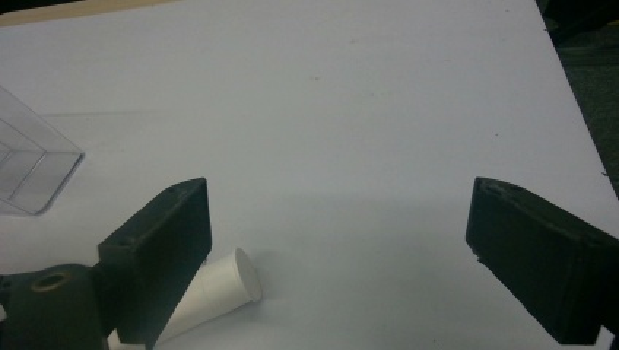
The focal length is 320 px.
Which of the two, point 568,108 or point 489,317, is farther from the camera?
point 568,108

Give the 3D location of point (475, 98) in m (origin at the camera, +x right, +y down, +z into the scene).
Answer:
(0.105, -0.048, 0.200)

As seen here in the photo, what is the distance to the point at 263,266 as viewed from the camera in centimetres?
16.8

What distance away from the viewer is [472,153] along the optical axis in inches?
7.03

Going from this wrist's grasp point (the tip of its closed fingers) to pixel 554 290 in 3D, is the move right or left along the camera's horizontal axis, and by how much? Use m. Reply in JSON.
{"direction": "right", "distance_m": 0.044}

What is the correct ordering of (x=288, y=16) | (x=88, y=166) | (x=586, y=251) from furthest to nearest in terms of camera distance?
(x=288, y=16) → (x=88, y=166) → (x=586, y=251)

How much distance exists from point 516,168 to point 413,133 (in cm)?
5.8

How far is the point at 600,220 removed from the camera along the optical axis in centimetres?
14.5

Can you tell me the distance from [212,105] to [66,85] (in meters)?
0.194

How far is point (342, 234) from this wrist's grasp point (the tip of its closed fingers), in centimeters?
6.2

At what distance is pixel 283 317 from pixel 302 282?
18 millimetres

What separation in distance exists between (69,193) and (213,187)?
118mm

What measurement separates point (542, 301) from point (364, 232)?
9.8 centimetres

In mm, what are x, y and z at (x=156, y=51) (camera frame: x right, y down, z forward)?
(-157, -127, 325)

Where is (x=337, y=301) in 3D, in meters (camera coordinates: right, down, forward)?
(0.014, 0.060, 0.150)

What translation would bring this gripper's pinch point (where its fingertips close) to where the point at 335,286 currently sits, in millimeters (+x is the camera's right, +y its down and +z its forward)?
(4, 48, 41)

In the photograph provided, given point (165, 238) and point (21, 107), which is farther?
point (21, 107)

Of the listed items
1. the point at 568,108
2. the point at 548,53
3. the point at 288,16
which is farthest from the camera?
the point at 288,16

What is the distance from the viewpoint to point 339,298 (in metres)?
0.150

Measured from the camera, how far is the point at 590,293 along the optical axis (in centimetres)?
6.2

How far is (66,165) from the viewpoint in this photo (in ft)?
0.826

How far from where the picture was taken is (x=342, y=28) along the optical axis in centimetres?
27.6

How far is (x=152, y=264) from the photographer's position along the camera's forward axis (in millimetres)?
66

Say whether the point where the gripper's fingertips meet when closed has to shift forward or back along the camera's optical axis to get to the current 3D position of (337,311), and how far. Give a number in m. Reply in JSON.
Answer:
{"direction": "forward", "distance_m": 0.035}

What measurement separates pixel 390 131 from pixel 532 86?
9.2 cm

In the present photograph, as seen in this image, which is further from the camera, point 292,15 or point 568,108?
point 292,15

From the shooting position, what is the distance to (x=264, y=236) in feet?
0.582
